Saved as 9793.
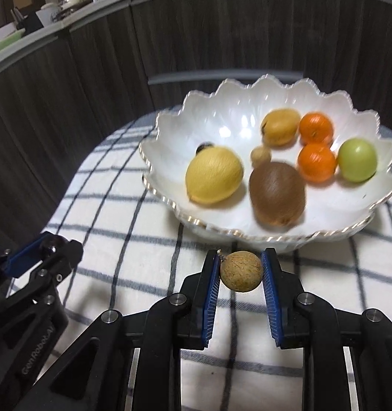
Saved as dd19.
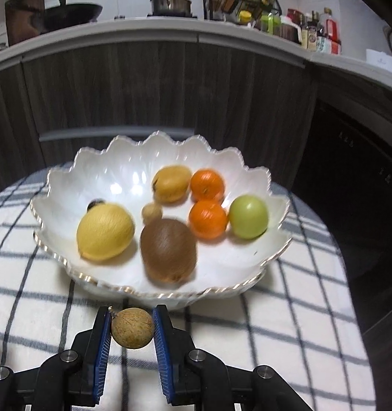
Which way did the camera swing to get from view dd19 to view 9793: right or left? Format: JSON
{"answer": "left"}
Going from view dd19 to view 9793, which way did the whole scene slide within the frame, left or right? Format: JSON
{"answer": "right"}
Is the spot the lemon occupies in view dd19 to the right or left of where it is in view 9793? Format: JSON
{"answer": "left"}
